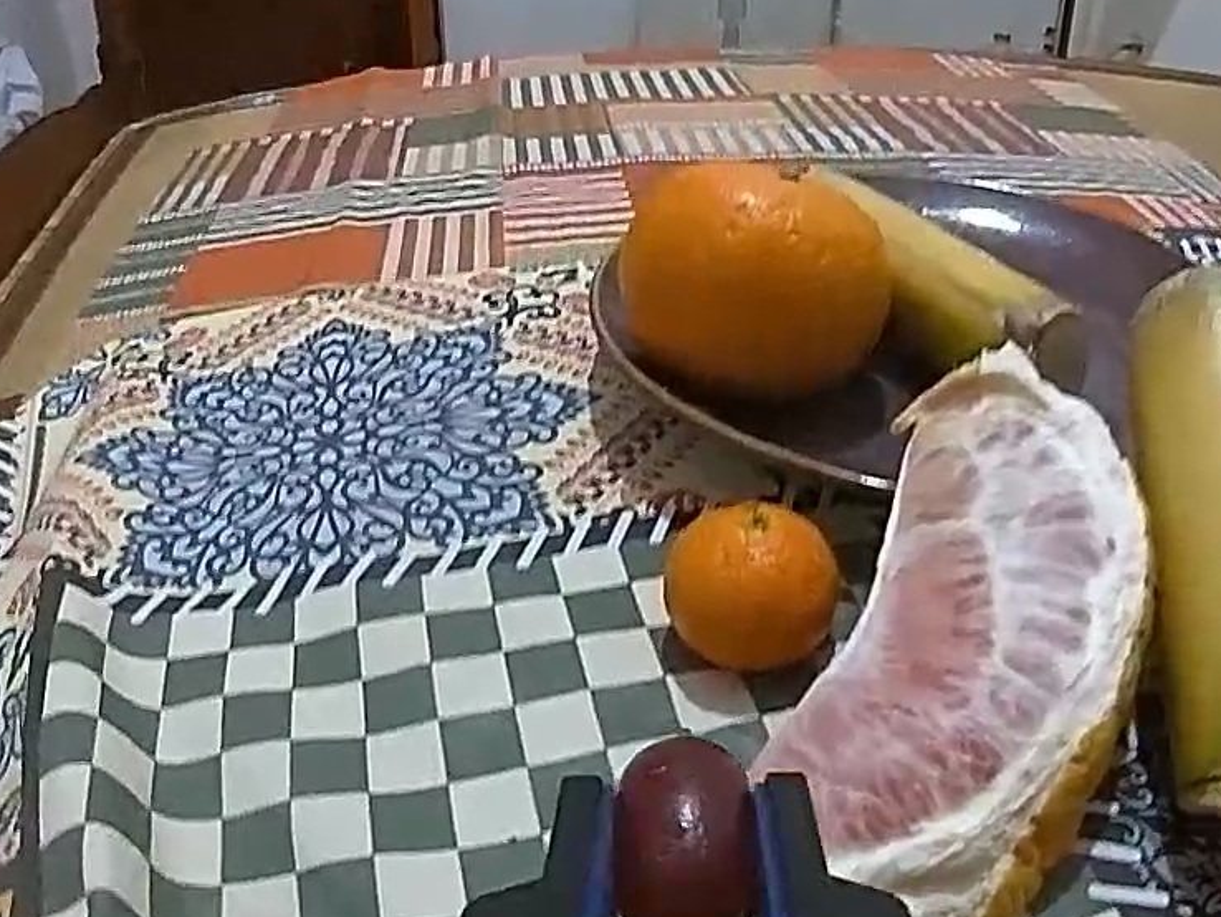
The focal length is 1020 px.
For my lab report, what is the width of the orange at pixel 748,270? It's about 63 millimeters across.
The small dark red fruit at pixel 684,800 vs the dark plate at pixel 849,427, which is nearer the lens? It's the small dark red fruit.
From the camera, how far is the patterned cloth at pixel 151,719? About 182 millimeters.
